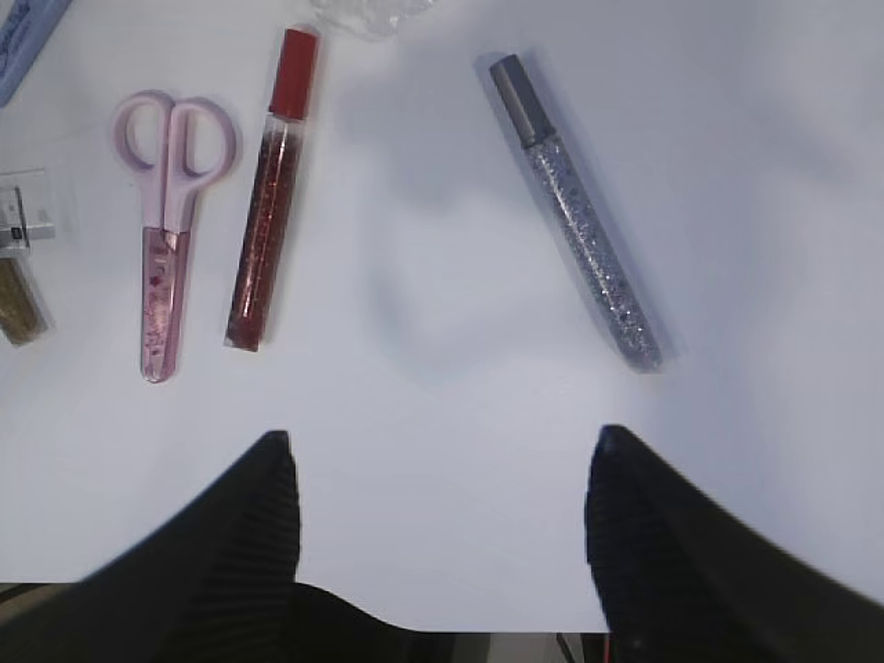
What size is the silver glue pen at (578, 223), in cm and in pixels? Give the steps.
True span ≈ 12.8 cm
Edges: (501, 59), (649, 371)
Apparent span = √((649 - 501)² + (371 - 59)²) = 345 px
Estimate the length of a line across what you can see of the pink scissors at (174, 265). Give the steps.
True span ≈ 11.4 cm
Edges: (174, 102), (174, 368)
Apparent span = 368 - 102 = 266 px
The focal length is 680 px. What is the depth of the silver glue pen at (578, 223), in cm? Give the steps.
Distance from the camera = focal length · true span / apparent span = 680 · 12.8 / 345 = 25.2 cm
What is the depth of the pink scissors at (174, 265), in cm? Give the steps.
Distance from the camera = focal length · true span / apparent span = 680 · 11.4 / 266 = 29.1 cm
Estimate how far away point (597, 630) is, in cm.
29.1
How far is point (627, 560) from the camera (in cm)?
9.9
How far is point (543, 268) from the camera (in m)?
0.27
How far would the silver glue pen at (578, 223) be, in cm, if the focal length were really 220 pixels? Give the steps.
Distance from the camera = focal length · true span / apparent span = 220 · 12.8 / 345 = 8.2 cm
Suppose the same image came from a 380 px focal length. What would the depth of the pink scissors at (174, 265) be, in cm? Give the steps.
Distance from the camera = focal length · true span / apparent span = 380 · 11.4 / 266 = 16.3 cm
